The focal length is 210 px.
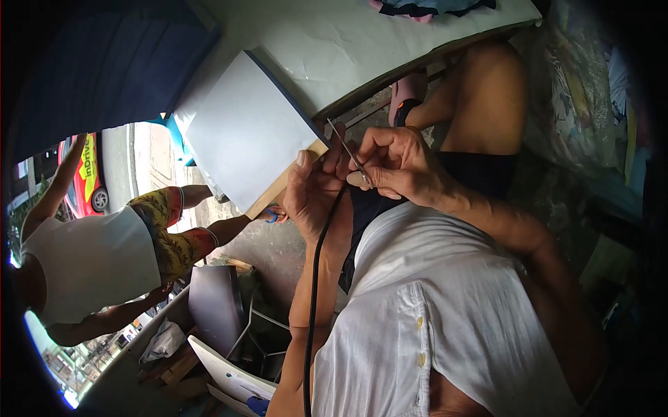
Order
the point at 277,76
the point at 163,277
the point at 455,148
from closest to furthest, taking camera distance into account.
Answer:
the point at 277,76, the point at 455,148, the point at 163,277

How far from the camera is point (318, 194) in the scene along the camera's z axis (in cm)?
26.8

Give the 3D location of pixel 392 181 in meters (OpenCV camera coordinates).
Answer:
(0.058, -0.026, 0.201)

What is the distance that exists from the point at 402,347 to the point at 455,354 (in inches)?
2.09

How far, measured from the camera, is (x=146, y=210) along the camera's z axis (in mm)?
580

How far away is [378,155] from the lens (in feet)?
0.768

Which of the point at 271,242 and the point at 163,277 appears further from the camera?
the point at 271,242

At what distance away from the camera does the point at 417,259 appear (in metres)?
0.280

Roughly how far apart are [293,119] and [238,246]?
4.447ft

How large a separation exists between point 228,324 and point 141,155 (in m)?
2.643

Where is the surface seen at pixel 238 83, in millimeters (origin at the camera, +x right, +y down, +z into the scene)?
(-117, -153, 208)

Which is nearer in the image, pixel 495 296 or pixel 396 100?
pixel 495 296

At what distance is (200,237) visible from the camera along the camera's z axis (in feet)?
2.364

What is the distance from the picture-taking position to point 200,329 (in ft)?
4.125

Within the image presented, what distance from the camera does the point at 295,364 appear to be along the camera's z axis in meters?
0.266

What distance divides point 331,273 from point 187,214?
238.9 cm

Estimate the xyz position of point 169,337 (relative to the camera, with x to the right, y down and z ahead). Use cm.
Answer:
(-119.7, 93.8, 98.2)

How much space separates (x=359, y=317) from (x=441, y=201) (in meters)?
0.166

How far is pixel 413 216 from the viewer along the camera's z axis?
1.128ft

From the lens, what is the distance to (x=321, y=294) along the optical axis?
31.3cm

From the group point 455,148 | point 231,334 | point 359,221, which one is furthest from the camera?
point 231,334

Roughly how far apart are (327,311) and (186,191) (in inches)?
35.65

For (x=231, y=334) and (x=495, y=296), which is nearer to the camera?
(x=495, y=296)
